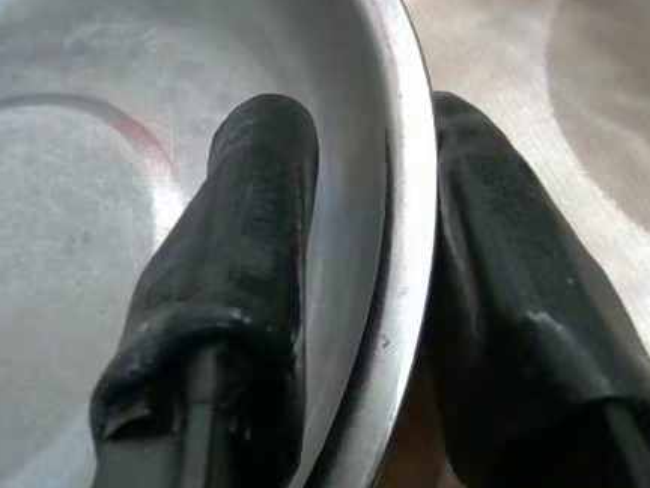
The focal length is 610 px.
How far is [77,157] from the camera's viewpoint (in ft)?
0.441

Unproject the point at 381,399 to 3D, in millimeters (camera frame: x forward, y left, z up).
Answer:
(62, -6, -16)

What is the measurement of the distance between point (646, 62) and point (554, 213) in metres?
0.061

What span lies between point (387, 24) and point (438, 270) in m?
0.041

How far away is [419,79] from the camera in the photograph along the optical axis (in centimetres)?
7.9

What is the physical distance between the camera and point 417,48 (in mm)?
83

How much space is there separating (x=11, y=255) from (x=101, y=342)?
0.033 meters

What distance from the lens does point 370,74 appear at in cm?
8.6

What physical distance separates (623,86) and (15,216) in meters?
0.123

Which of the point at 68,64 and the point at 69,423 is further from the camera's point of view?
the point at 68,64

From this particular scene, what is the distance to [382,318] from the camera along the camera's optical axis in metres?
0.064

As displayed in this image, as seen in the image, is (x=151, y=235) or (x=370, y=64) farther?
(x=151, y=235)

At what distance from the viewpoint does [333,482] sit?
0.200 feet

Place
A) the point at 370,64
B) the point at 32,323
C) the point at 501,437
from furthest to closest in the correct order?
the point at 32,323
the point at 370,64
the point at 501,437

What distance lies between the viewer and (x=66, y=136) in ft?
0.453

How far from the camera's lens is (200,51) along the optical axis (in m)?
0.131

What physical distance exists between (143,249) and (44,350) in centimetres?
2.4

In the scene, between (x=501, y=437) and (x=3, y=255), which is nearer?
(x=501, y=437)

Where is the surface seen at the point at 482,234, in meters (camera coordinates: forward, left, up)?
(0.061, -0.016, 0.001)

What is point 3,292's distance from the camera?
0.117m

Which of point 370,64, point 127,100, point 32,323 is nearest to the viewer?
point 370,64

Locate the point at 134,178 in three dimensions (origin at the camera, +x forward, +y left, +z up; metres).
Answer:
(0.123, 0.038, 0.013)

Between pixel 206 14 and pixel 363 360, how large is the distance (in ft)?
0.311
